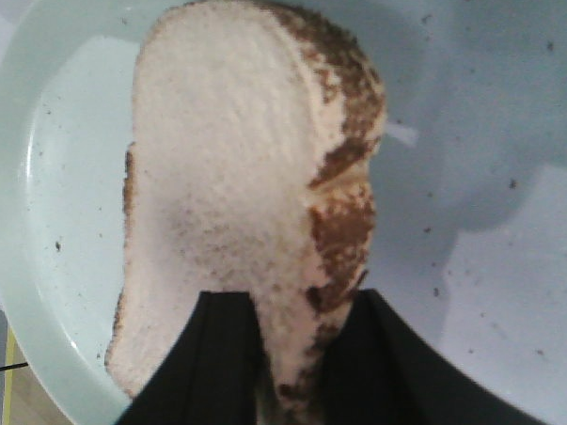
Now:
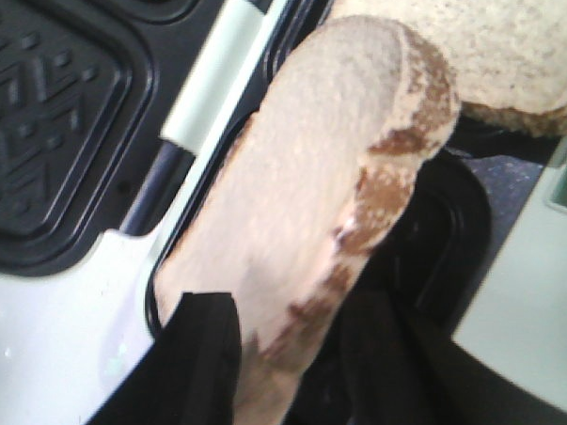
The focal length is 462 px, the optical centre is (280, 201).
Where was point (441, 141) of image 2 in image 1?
moved
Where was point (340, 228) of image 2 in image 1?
moved
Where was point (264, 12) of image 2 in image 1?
out of view
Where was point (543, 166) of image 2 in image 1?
out of view
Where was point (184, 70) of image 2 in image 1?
out of view
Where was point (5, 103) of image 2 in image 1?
out of view
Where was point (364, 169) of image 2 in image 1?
moved
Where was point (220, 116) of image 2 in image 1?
out of view
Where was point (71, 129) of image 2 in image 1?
out of view
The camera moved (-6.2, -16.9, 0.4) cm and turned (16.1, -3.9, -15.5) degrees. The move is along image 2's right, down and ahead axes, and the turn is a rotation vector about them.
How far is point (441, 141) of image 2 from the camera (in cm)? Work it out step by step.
In image 1: it moved, so can't triangulate
Depth by eye ≈ 10.2 cm
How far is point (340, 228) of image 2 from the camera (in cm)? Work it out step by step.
In image 1: it moved, so can't triangulate
Depth by eye ≈ 10.2 cm
